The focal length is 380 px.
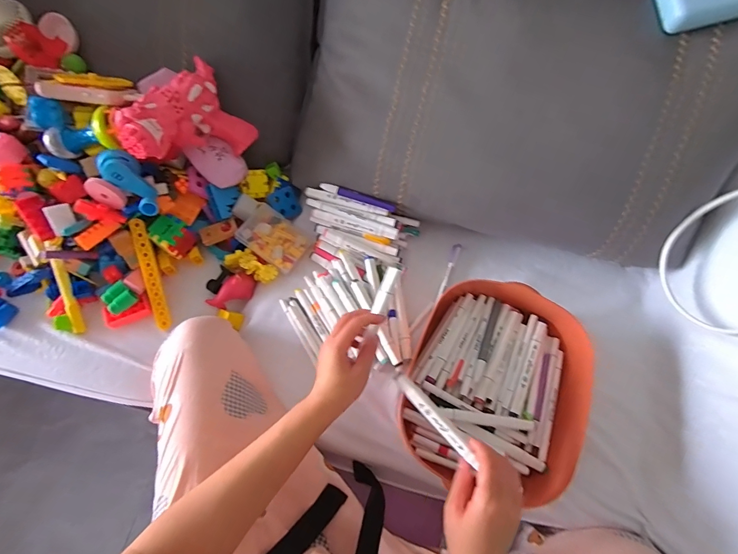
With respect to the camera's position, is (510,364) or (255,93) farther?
(255,93)

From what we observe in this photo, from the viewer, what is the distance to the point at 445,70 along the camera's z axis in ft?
1.797

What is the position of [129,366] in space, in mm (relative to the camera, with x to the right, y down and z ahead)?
(-384, 144, 600)

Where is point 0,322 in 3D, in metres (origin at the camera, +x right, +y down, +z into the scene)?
(-0.592, 0.074, 0.600)

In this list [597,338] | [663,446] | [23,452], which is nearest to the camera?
[663,446]

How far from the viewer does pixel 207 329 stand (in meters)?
0.556

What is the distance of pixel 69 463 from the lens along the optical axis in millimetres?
904

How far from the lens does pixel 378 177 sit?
0.604 metres

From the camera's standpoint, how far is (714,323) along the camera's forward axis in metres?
0.517

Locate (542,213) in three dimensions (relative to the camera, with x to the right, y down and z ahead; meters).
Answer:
(0.268, -0.097, 0.595)

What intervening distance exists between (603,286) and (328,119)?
0.542m

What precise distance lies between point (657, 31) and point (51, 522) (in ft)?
4.724

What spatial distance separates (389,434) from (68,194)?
0.619 metres

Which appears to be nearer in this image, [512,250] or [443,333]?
[443,333]

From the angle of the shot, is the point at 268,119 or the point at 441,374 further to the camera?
the point at 268,119

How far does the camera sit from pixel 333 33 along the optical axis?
2.002 feet

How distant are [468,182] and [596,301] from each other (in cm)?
30.3

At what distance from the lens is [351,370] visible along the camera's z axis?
1.442ft

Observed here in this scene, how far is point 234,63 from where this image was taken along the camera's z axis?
0.658m

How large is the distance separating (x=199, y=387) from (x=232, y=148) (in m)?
0.378

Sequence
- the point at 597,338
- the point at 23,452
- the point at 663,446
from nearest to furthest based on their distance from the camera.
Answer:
the point at 663,446, the point at 597,338, the point at 23,452

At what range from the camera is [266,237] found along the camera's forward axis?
0.643 metres

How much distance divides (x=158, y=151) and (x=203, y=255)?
0.182 metres
